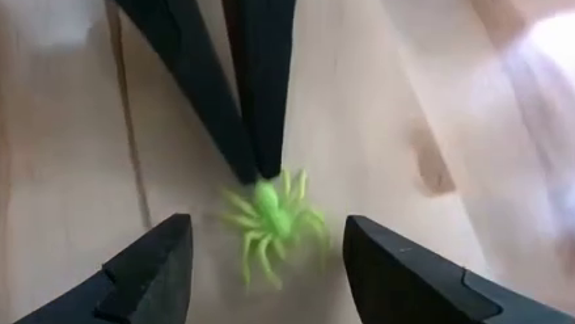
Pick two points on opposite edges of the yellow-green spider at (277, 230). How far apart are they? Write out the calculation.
Real size ≈ 2.0 cm
Edge pixels: (244, 243), (321, 215)
Size in pixels = √((321 − 244)² + (243 − 215)²) = 82 px
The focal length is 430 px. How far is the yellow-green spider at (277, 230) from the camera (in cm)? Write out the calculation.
Depth = focal length × real size ÷ size in pixels = 430 × 2.0 ÷ 82 = 10.5 cm
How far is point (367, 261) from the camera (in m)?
0.092
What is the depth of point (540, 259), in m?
0.106
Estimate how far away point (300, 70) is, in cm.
11.6
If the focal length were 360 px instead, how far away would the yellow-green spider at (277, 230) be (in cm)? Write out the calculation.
Depth = focal length × real size ÷ size in pixels = 360 × 2.0 ÷ 82 = 8.8 cm
